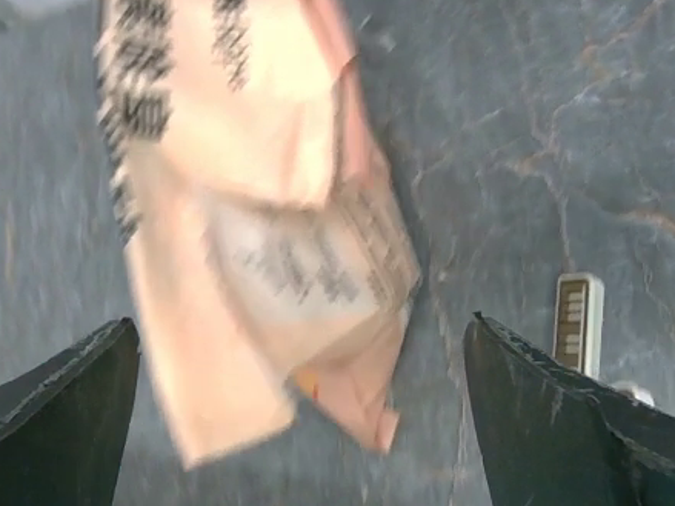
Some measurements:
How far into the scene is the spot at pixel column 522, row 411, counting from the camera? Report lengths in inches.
4.4 inches
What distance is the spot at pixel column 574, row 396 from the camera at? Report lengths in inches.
3.9 inches
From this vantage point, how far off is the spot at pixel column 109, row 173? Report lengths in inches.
20.8 inches
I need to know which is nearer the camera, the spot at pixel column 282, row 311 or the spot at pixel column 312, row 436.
the spot at pixel column 282, row 311
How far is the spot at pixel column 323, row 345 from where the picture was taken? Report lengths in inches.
11.0 inches
